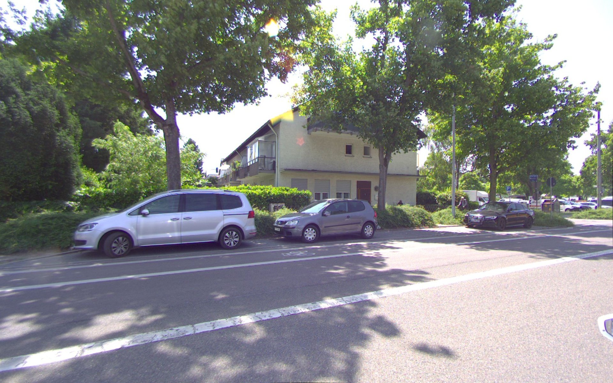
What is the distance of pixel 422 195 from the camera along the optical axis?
27.1m

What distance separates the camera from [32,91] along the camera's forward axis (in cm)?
1208

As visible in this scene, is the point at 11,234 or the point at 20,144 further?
the point at 20,144

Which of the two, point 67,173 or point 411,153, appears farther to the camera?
point 411,153

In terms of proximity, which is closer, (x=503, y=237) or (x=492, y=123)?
(x=503, y=237)

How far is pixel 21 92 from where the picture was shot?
12.5 meters

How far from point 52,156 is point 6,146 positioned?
52.3 inches

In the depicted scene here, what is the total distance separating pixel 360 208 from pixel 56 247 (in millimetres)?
9571

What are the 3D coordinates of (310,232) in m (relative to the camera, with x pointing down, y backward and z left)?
(1.25, -10.70, -0.07)

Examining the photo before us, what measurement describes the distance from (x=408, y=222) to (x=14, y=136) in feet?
55.0

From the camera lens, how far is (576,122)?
1887 centimetres

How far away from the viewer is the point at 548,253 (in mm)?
8118

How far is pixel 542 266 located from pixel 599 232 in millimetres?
10514

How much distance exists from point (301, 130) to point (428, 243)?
48.2 ft

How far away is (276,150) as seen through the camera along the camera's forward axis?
22537 mm

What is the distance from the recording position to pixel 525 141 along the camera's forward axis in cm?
1992

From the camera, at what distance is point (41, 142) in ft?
41.9

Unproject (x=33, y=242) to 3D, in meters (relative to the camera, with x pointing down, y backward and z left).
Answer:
(1.28, -8.58, 7.53)

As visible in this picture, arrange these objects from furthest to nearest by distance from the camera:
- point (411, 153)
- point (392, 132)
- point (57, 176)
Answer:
point (411, 153) > point (392, 132) > point (57, 176)

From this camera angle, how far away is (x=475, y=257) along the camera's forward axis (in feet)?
24.6

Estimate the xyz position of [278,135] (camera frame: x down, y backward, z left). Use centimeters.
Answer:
(-398, -2221, 211)

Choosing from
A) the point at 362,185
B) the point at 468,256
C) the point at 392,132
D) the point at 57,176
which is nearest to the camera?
the point at 468,256

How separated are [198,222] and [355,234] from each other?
20.7 ft
